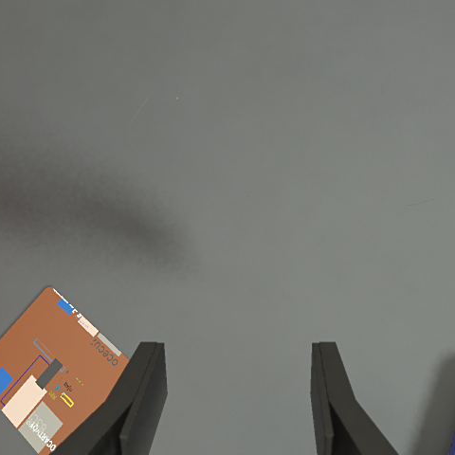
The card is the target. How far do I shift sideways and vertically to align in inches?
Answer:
left: 3.7, then down: 1.8
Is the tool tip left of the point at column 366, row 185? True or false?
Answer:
true
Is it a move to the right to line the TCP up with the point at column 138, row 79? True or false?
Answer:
false
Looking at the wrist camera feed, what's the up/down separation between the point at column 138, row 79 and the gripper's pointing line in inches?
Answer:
up: 3.2
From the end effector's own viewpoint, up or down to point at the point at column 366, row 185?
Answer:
up
